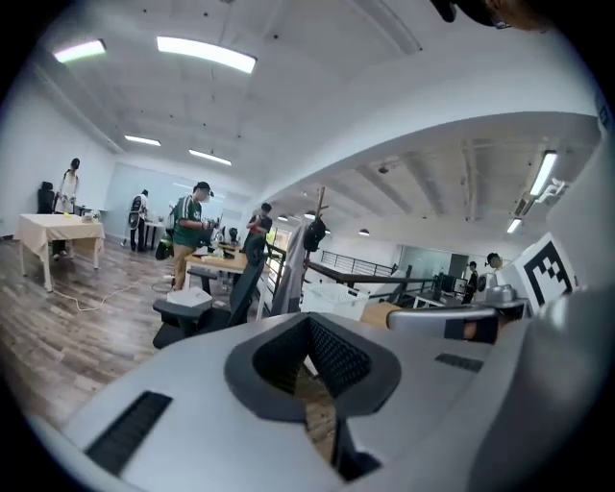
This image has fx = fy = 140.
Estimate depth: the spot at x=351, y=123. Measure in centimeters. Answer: 138.4 centimeters
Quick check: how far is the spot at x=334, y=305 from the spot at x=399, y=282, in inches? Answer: 67.2 inches
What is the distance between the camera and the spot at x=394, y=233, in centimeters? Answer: 580.6 centimeters
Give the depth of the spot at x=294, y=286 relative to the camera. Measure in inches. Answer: 44.9 inches
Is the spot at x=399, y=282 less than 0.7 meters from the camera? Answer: Nope
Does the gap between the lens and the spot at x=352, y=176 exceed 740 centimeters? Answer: Nope
